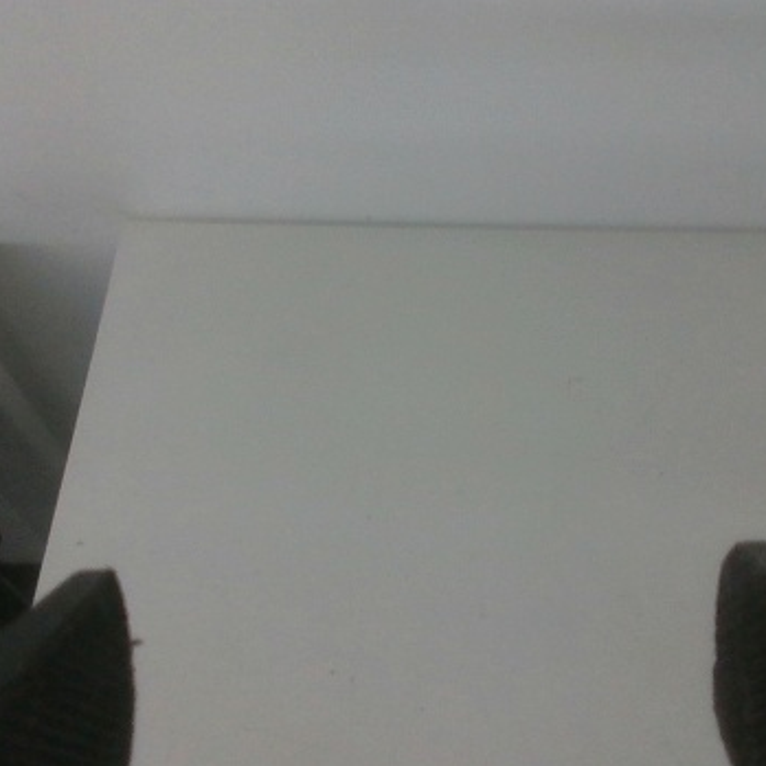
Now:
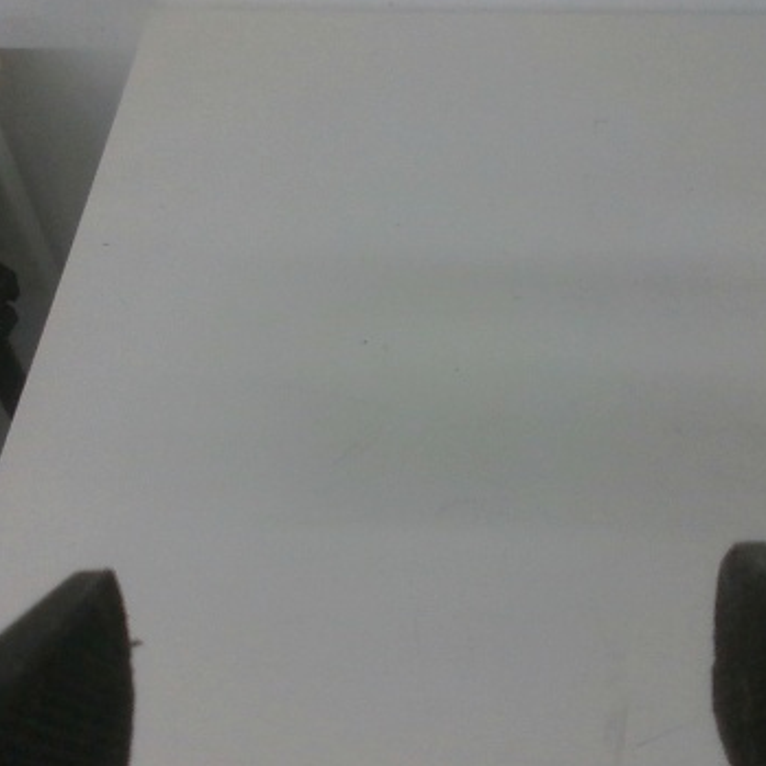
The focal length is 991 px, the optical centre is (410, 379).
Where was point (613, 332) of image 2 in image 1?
[580, 673]
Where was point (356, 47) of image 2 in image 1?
[333, 278]
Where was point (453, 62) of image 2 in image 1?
[431, 302]
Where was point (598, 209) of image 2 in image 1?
[570, 509]
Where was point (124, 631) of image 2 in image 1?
on the gripper
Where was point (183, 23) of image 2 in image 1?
[157, 242]
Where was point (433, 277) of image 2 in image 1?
[406, 596]
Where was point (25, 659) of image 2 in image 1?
on the gripper
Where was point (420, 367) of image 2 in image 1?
[391, 715]
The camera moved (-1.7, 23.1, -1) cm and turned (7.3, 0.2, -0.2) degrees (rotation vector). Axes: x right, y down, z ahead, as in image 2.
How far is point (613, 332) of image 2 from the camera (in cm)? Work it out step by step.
Same point in image 1: (580, 673)
Lens distortion: small
With the camera's turn undone = (580, 673) rotated by (-7.3, -0.2, 0.2) degrees = (583, 817)
Disparity in y = 817 − 332 = 485 px
Pixels from centre = 817 − 379 = 438 px
Depth = (focal length × move down − pixels from centre × move ahead) / disparity = (991 × 23.1 − 438 × (-1)) / 485 = (22892.1 − (-438)) / 485 = 23330.1 / 485 = 48.1 cm
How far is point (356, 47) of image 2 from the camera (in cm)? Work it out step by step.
Same point in image 1: (333, 278)
Lens distortion: small
With the camera's turn undone = (333, 278) rotated by (-7.3, -0.2, 0.2) degrees = (330, 404)
Disparity in y = 404 − 47 = 357 px
Pixels from centre = 404 − 379 = 25 px
Depth = (focal length × move down − pixels from centre × move ahead) / disparity = (991 × 23.1 − 25 × (-1)) / 357 = (22892.1 − (-25)) / 357 = 22917.1 / 357 = 64.2 cm
